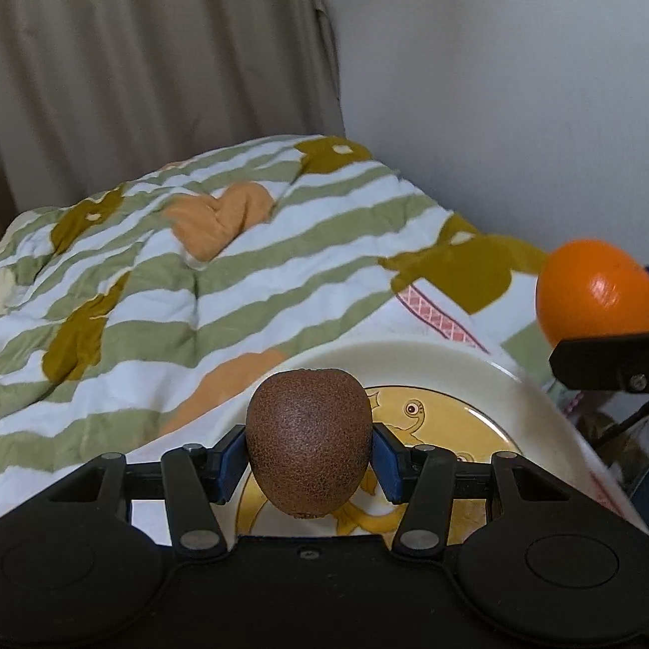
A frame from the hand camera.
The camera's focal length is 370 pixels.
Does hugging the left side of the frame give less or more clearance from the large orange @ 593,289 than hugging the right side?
More.
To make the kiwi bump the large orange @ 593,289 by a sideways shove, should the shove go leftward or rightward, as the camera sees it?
Rightward.
